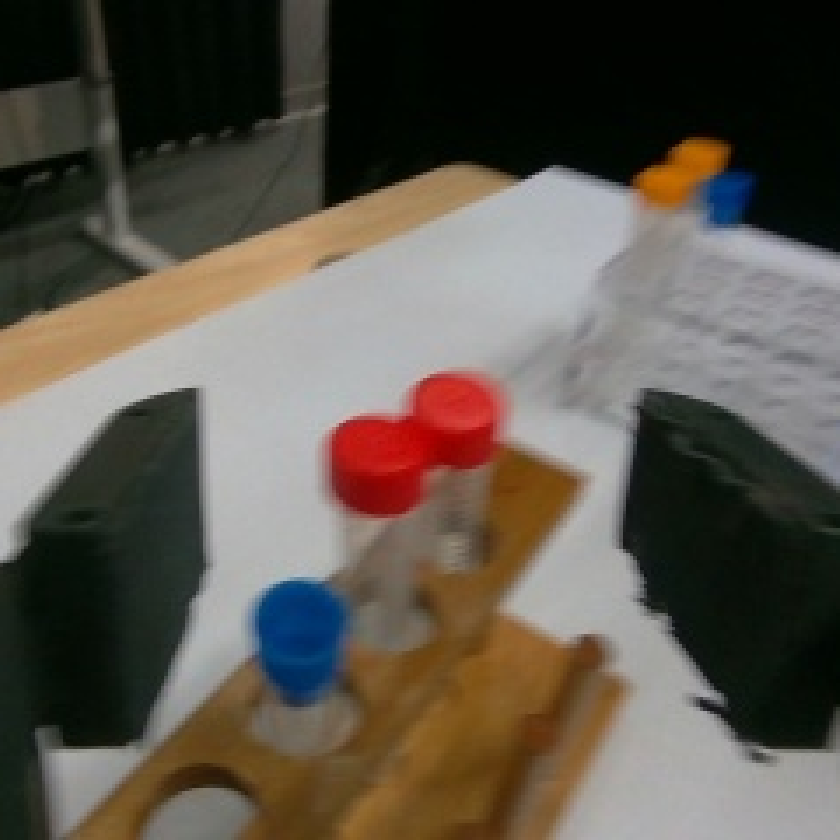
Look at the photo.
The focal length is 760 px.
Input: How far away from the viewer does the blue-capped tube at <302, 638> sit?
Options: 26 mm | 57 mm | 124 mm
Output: 124 mm
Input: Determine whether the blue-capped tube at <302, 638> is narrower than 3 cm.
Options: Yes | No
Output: Yes
